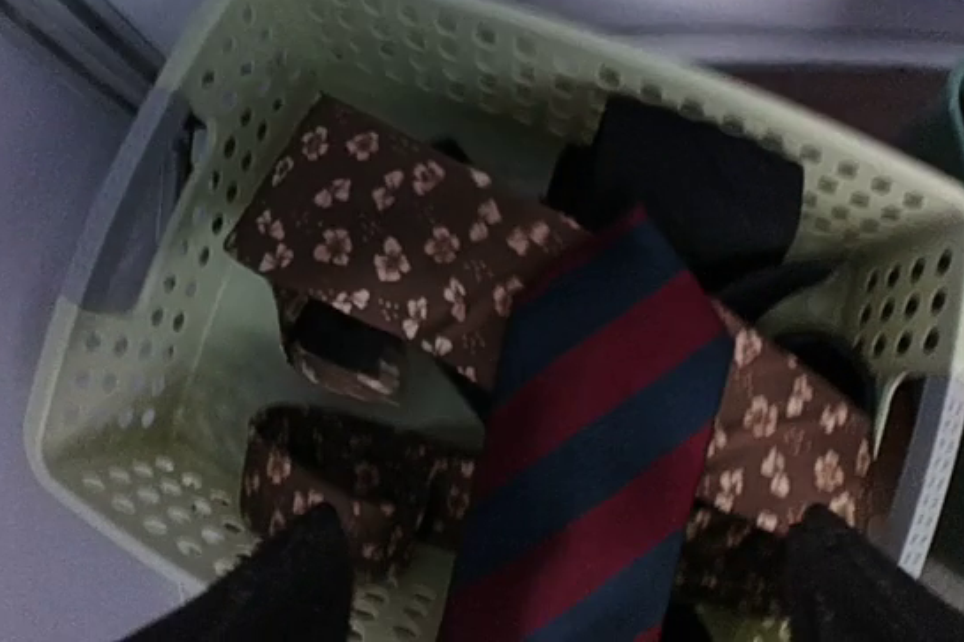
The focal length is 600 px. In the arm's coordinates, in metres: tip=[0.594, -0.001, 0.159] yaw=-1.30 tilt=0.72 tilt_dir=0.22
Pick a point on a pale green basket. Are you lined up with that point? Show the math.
Pale green basket: pixel (124, 377)
Spot straight below the gripper: (559, 495)
Offset right in the image ≈ -0.165 m
Offset up in the image ≈ 0.022 m
Image right, in the arm's axes = (cos(yaw), sin(yaw)) = (cos(-1.30), sin(-1.30)) = (0.267, -0.964)
Image up, in the arm's axes = (-sin(yaw), cos(yaw)) = (0.964, 0.267)
Move = offset right * image right + offset up * image up = -0.165 * (0.267, -0.964) + 0.022 * (0.964, 0.267) = (-0.023, 0.165) m
Goal = tip + move = (0.594, -0.001) + (-0.023, 0.165) = (0.571, 0.164) m
Distance to move = sqrt((-0.023)^2 + 0.165^2) = 0.167 m
Lined up (within 0.02 m)? 0.167 >= 0.02, so no
